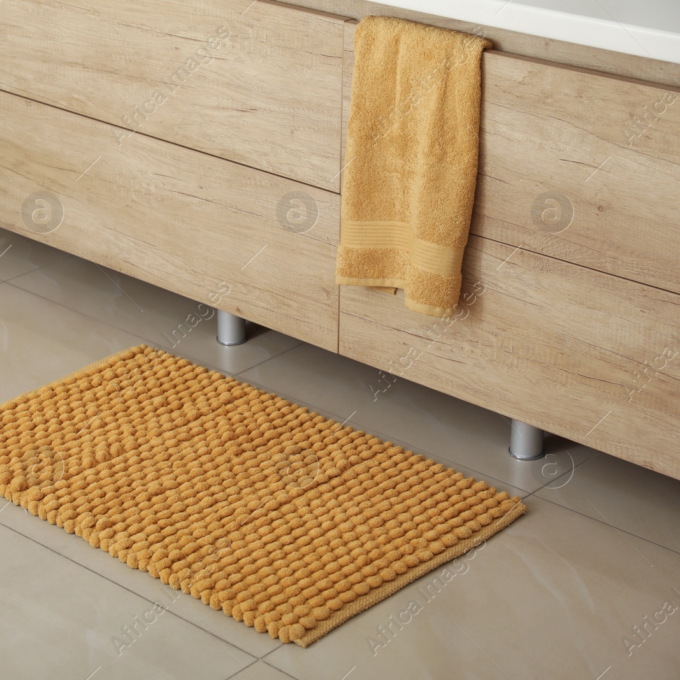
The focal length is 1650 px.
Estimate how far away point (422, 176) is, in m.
1.943
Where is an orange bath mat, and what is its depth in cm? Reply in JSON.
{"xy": [224, 489], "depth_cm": 206.1}
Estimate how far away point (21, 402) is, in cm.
224.5
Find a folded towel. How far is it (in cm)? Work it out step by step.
Position in the image: (410, 161)
Edge pixels: (406, 304), (416, 25)
Span in the image = √((416 - 406)² + (304 - 25)²) = 279 px
Physical span ≈ 33.2 cm
Distance = focal length · physical span / span in the image = 1650 · 33.2 / 279 = 196.3 cm
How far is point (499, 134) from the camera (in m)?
1.895
